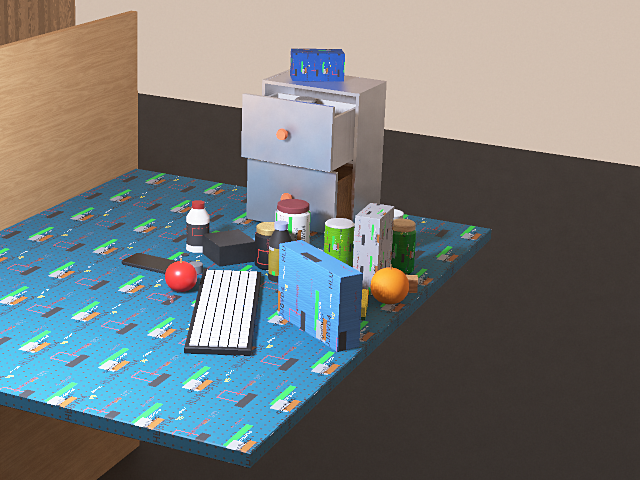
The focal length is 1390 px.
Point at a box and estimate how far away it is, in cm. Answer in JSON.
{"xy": [373, 241], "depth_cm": 298.0}
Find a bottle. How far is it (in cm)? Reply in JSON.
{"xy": [196, 226], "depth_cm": 321.5}
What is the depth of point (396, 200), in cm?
659.3
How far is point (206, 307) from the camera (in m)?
2.880
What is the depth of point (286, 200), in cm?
324.3
